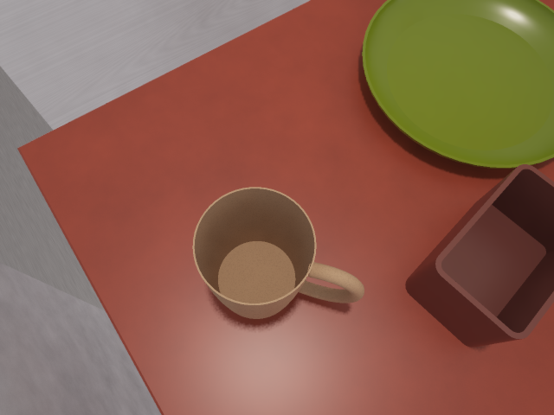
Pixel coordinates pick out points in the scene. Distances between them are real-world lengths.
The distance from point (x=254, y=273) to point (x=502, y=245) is 20.8 cm.
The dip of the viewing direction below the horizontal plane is 68 degrees.
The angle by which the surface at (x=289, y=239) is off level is 86 degrees.
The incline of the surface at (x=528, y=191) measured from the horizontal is 90 degrees.
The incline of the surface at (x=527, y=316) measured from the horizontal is 90 degrees.
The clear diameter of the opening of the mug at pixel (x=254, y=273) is 7.2 cm.
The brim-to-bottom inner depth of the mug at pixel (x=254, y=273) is 9.4 cm.
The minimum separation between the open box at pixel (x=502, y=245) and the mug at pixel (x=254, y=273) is 4.9 cm.
